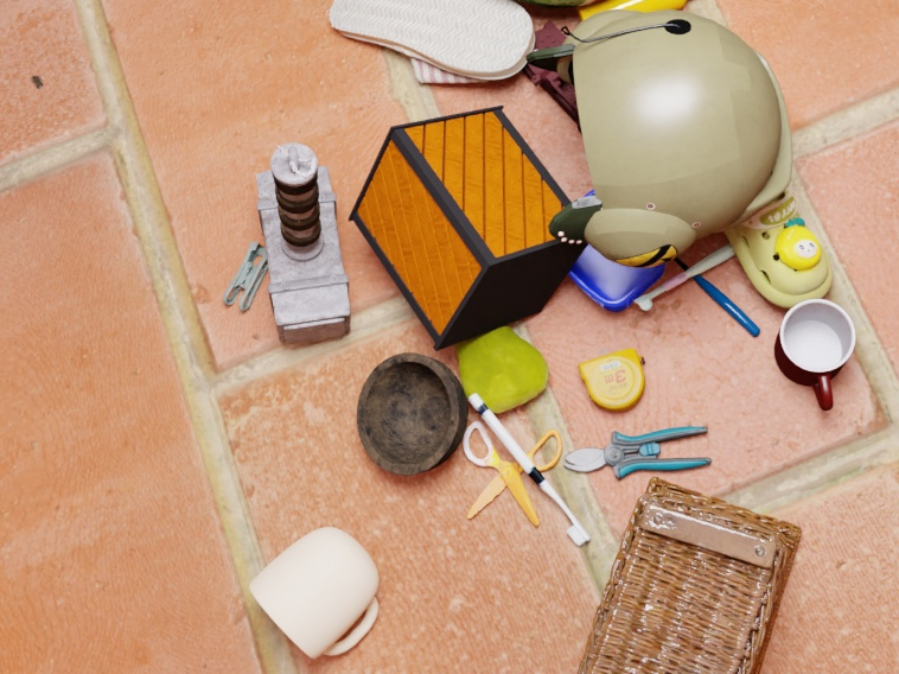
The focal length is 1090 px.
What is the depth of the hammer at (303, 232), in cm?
104.3
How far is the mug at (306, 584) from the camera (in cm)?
105.6
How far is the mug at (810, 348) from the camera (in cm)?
108.4
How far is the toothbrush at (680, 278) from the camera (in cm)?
113.9
